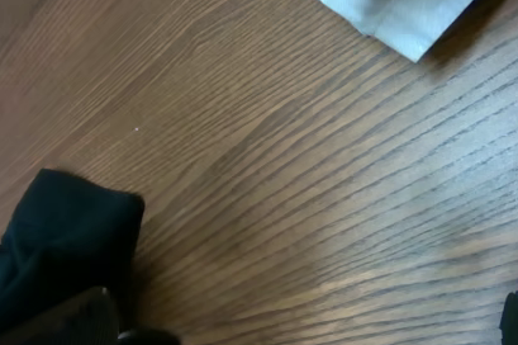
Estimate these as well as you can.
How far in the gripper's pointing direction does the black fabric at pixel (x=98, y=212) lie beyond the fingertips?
approx. 229 millimetres
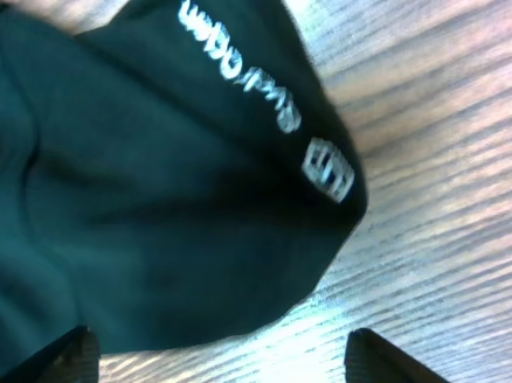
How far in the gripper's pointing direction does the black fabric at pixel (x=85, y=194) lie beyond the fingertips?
approx. 67 millimetres
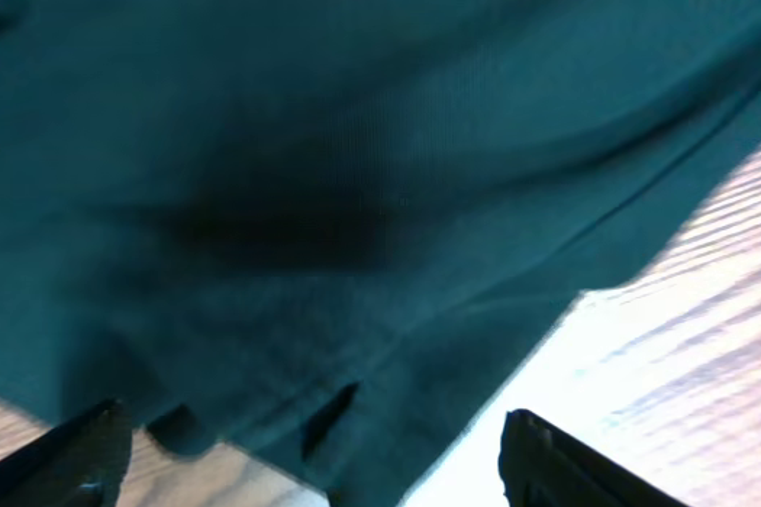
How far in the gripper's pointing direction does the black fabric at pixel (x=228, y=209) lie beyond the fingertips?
approx. 56 millimetres
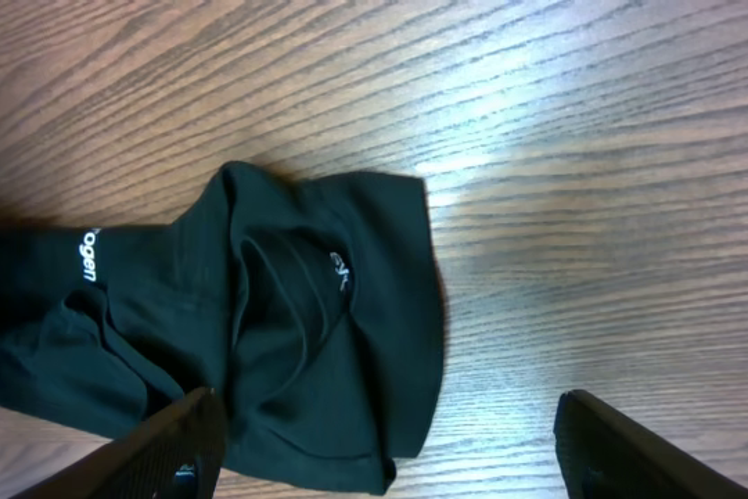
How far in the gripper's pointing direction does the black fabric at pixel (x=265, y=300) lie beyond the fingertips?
approx. 144 millimetres
